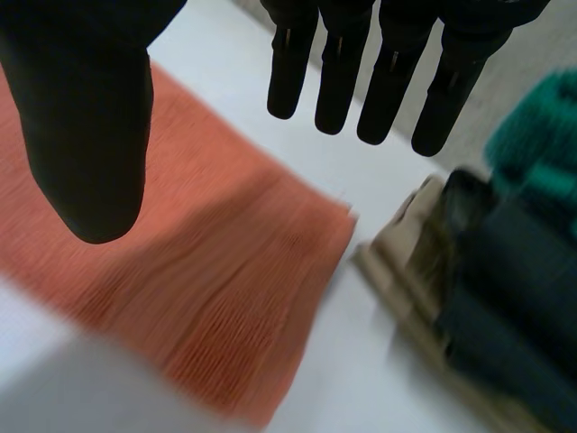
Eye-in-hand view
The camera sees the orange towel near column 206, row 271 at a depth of 8 in.
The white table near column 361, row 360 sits 9 in from the camera.
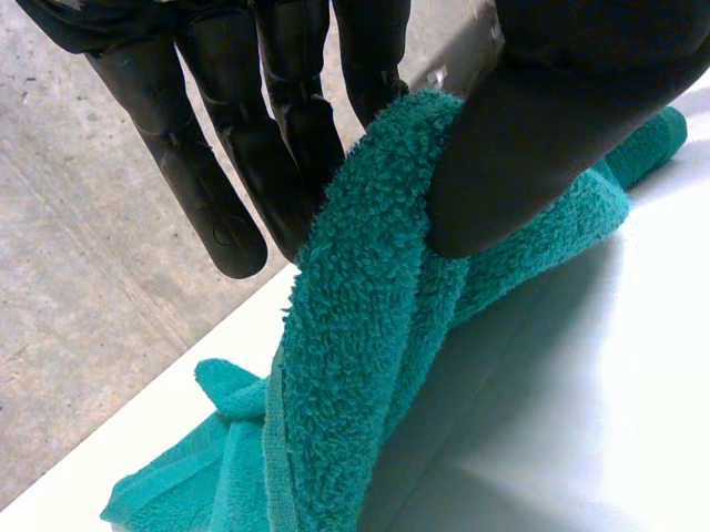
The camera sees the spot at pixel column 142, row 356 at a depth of 25 in.
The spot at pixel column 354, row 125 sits 35 in from the camera.
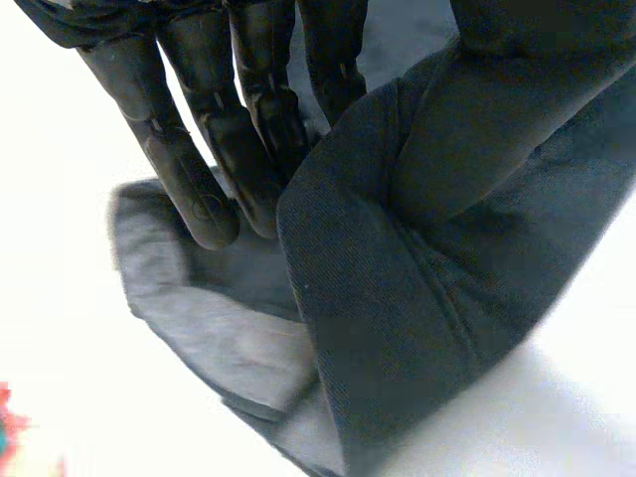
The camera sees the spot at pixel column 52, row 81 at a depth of 19 in.
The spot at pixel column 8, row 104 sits 19 in from the camera.
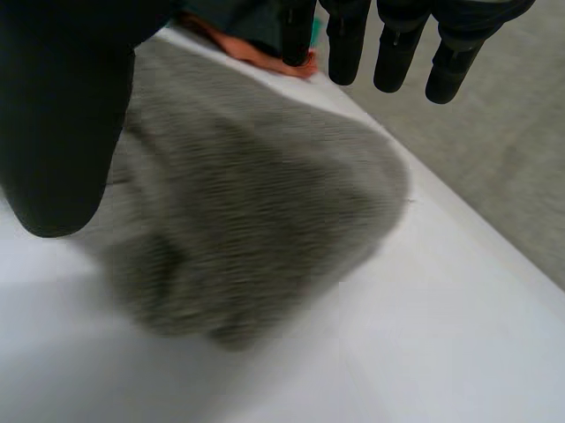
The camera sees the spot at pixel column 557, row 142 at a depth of 22 in.
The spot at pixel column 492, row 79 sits 24 in from the camera.
